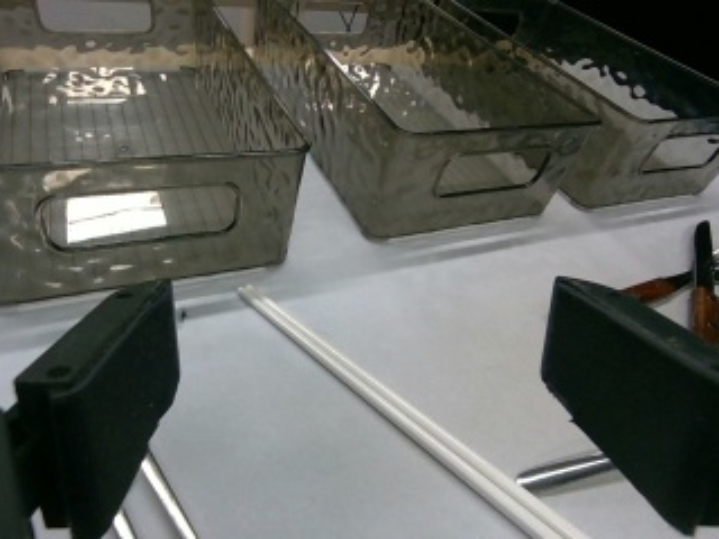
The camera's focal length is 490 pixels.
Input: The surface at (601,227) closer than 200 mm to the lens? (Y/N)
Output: N
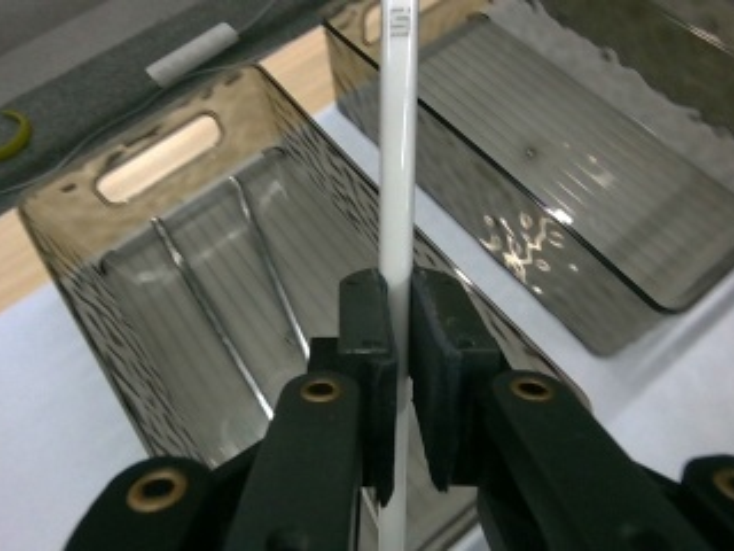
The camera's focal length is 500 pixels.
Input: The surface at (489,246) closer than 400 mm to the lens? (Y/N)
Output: Y
